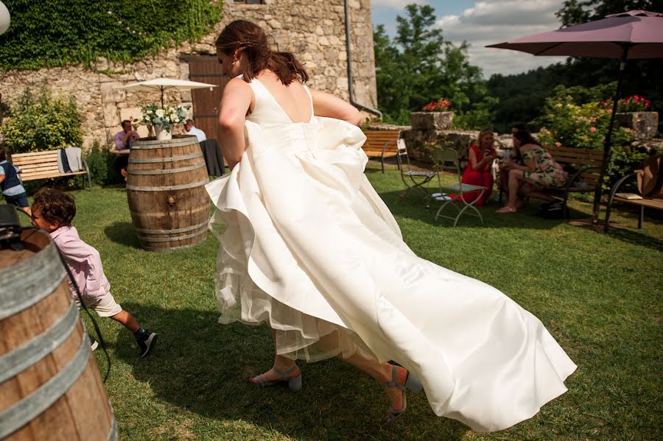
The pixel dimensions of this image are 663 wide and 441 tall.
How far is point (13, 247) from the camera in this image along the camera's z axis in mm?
1294

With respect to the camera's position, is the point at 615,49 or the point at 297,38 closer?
the point at 615,49

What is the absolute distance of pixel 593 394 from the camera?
8.75 ft

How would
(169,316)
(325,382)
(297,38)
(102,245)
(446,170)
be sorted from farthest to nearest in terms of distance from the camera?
(297,38) > (446,170) > (102,245) > (169,316) > (325,382)

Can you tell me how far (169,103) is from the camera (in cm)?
1177

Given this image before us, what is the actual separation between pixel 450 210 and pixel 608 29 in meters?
3.05

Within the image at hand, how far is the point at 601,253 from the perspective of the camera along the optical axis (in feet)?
16.7

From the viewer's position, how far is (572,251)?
518 centimetres

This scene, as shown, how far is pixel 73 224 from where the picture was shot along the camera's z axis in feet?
22.0

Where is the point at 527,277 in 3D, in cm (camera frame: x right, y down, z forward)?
(186, 54, 440)

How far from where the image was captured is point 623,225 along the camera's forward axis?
6.19 m

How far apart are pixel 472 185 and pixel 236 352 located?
4565mm

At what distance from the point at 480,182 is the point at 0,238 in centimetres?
690

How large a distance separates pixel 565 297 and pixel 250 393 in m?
2.75

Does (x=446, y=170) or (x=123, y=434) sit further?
(x=446, y=170)

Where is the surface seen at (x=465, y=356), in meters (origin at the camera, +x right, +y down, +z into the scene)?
(0.59, 0.59, 2.03)

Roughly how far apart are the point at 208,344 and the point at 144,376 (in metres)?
0.49

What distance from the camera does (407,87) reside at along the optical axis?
32.0 meters

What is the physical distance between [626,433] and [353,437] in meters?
1.39

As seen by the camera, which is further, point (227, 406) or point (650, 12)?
point (650, 12)

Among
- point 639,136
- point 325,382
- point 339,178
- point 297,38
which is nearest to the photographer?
point 339,178

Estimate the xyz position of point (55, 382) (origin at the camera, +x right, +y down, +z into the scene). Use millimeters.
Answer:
(-676, 397, 1140)

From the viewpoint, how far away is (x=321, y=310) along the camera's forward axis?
2.07 meters
